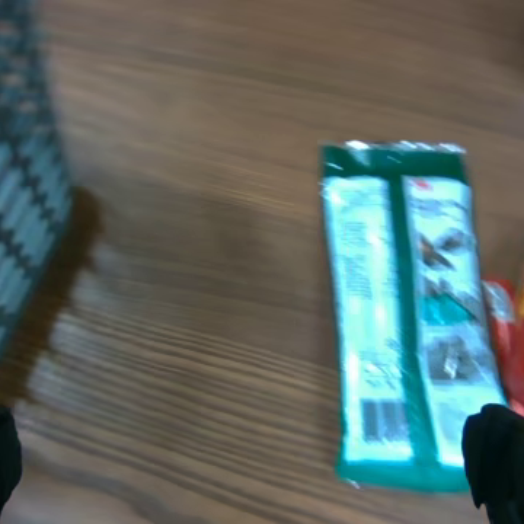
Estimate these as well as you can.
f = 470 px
If the left and right halves of the photo were swapped, would the package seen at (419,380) end up in the right half?
A) yes
B) no
B
From one position equally far from both, which of the barcode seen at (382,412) or the package would only fit entirely in the frame at a wider zoom?
A) the barcode
B) the package
B
After exchanging the two side halves of this picture, would the left half contain the package?
A) yes
B) no
A
Which would take more copies to span the length of a table: the package or the barcode?
A) the package
B) the barcode
B
Which of the image's two halves, left or right, should you print if you want the barcode in the print?
A) right
B) left
A
